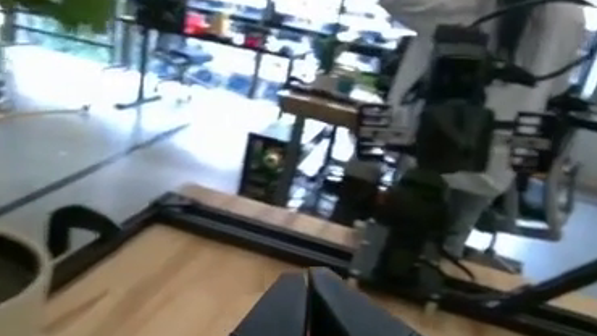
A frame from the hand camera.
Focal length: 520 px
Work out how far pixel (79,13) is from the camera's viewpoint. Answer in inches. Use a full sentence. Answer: From the viewpoint of this photo, pixel (79,13) is 12.0 inches away.
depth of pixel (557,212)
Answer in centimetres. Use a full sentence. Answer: The depth of pixel (557,212) is 248.3 centimetres.
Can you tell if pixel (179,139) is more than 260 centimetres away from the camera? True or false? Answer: true
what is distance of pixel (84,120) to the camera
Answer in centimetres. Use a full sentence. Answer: The distance from the camera to pixel (84,120) is 483.4 centimetres.
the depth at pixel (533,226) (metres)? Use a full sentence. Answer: Pixel (533,226) sits 2.488 metres from the camera.
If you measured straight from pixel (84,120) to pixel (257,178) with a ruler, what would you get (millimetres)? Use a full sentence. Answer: The estimated distance from pixel (257,178) to pixel (84,120) is 2443 millimetres.
